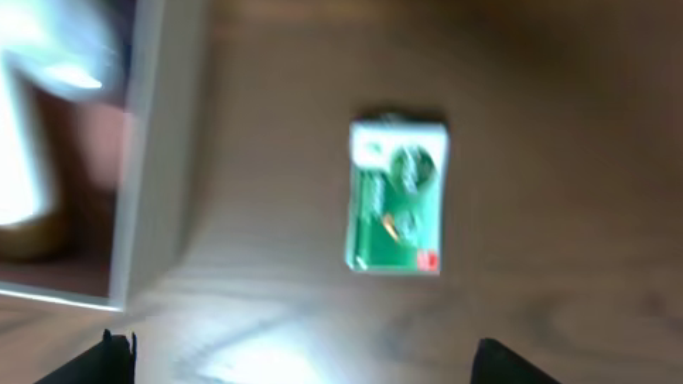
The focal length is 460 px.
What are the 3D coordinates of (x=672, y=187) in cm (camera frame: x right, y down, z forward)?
(20.6, -0.3, 30.5)

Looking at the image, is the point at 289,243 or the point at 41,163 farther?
the point at 289,243

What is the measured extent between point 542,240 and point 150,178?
0.793ft

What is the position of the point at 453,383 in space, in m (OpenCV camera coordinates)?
(0.074, 0.129, 0.311)

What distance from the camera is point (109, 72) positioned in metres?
0.202

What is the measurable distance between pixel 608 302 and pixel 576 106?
0.128 metres

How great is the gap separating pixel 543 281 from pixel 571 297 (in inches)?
0.83

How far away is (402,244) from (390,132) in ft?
0.219

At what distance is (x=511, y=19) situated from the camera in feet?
0.967

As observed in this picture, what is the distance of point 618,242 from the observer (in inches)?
12.08

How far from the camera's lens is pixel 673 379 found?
1.034 feet

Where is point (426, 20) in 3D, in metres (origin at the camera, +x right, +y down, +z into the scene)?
(0.052, -0.106, 0.293)

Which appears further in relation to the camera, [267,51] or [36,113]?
[267,51]

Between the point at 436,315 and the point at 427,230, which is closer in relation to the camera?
the point at 427,230

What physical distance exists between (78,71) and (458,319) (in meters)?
0.263

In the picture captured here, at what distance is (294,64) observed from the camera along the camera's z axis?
0.960 ft

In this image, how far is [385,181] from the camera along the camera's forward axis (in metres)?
0.271

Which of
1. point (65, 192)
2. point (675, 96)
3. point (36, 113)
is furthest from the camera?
point (675, 96)

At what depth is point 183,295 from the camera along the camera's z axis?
0.986 feet

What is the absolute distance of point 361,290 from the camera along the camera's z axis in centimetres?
30.4

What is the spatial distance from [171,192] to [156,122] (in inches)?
2.18

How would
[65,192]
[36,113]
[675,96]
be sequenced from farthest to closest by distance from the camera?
[675,96] → [65,192] → [36,113]

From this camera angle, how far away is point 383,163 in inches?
10.65
